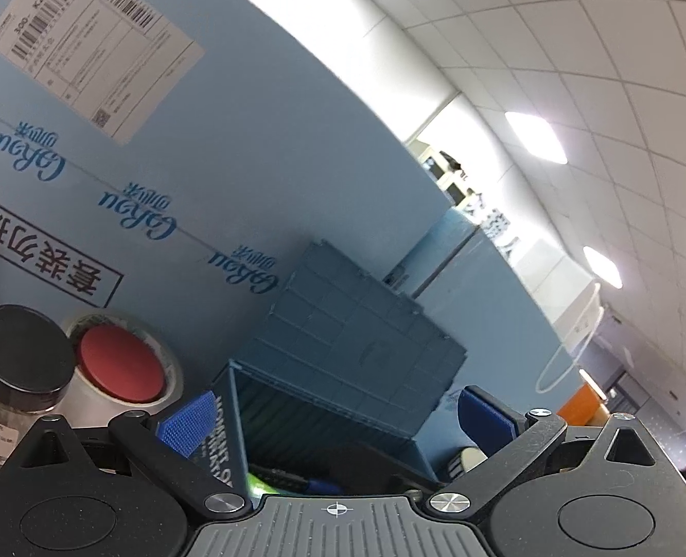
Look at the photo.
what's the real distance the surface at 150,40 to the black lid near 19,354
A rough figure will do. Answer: About 178 mm, straight-line.
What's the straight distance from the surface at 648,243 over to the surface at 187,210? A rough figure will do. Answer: That's roughly 4045 mm.
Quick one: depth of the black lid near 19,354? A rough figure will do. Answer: Its depth is about 129 mm.
